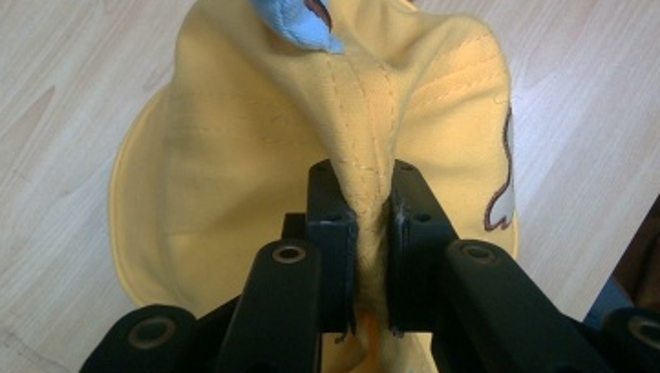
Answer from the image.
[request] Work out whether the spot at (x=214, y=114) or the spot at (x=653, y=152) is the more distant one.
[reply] the spot at (x=653, y=152)
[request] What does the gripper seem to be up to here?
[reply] It seems to be grasping a yellow hat, perhaps to pick it up or move it.
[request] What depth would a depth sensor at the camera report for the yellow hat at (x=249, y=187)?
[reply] 0.135 m
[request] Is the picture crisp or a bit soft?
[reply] A bit soft and grainy.
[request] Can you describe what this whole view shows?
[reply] A black two-fingered gripper is pinching a yellow fabric item that looks like a bucket hat. The hat has stitched seams, a light blue patch at the top and a dark brown outlined detail on the right. Underneath is a pale surface with a wood-grain look.
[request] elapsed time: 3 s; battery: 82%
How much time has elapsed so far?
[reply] The elapsed time is 3 seconds.
